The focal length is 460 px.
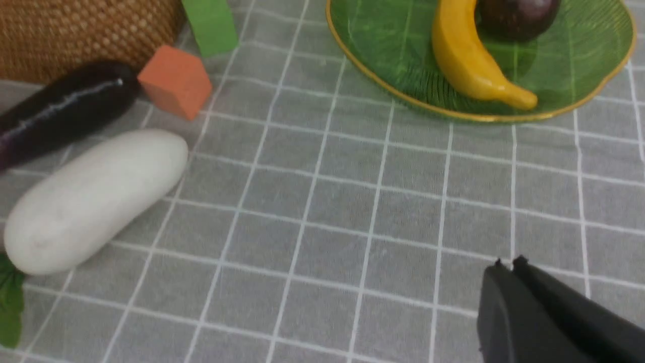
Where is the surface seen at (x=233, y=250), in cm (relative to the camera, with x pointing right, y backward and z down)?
(-7.0, -32.4, 4.3)

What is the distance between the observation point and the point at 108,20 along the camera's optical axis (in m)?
0.349

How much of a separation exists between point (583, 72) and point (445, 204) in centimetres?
16.7

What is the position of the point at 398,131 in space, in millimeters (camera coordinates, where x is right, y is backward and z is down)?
(54, -370, -47)

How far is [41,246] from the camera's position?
0.281 metres

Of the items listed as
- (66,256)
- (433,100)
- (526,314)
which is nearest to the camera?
(526,314)

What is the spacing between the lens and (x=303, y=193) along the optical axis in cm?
34.5

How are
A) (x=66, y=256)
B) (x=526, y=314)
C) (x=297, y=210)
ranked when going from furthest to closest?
(x=297, y=210)
(x=66, y=256)
(x=526, y=314)

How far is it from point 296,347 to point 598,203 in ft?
0.782

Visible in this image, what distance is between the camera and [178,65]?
0.350m

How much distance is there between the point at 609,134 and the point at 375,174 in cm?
19.0

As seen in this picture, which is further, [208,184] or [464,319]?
[208,184]

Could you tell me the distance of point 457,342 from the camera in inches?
11.37

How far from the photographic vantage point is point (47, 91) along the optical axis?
0.346 m

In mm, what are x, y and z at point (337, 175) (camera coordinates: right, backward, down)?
(4, -352, -11)

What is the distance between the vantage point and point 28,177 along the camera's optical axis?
35.7cm

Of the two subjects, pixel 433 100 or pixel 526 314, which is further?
pixel 433 100

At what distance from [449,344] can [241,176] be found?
19.2 cm

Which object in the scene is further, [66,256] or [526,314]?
[66,256]

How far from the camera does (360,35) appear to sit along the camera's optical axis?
1.355ft

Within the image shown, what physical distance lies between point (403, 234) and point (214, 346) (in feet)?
0.482

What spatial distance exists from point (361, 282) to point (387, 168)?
0.309 ft

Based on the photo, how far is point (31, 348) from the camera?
29.4 centimetres
